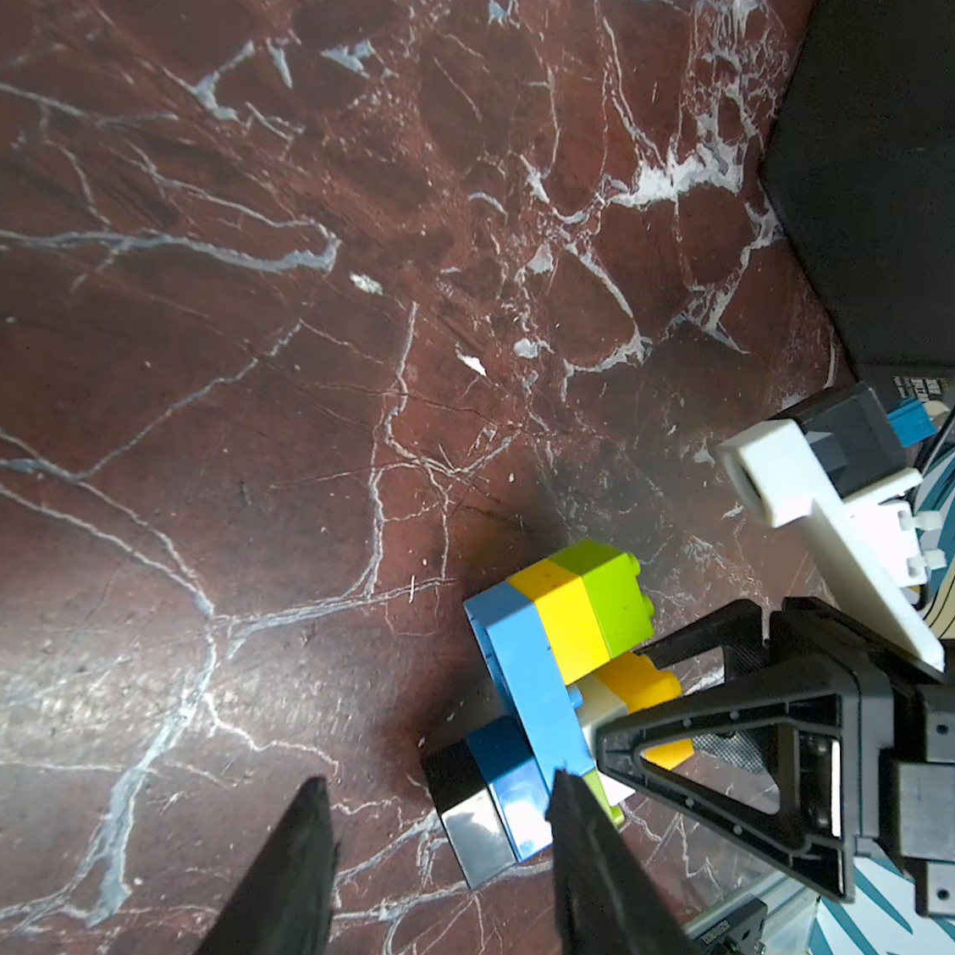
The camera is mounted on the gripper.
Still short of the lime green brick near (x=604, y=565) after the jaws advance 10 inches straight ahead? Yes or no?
no
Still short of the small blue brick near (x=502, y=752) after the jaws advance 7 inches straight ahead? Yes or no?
no
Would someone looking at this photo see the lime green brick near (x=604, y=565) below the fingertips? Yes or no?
no
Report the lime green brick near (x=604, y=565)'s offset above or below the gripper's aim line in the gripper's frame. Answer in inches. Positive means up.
-1.1
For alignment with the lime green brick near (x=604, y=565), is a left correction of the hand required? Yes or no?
no
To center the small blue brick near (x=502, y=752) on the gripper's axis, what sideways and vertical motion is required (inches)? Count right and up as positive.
(+0.9, -3.5)
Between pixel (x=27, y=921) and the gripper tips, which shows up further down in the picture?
pixel (x=27, y=921)
